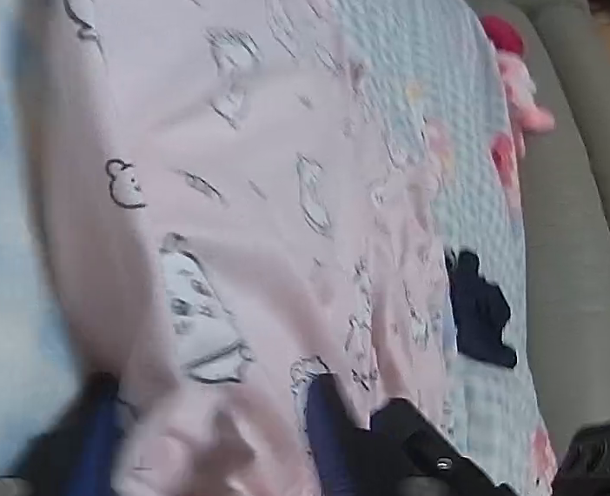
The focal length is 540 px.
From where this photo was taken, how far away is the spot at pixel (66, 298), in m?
That's 0.098 m.

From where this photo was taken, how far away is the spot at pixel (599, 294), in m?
Looks like 0.971 m.

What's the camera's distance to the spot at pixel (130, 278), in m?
I'd say 0.099 m.

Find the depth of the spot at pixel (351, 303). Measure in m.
Roughly 0.209 m.

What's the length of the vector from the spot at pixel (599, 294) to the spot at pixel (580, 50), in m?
It comes to 0.798 m.

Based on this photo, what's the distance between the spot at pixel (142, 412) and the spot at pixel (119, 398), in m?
Around 0.006 m, point to point.

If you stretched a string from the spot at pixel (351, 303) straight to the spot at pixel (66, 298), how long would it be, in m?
My estimate is 0.130 m.

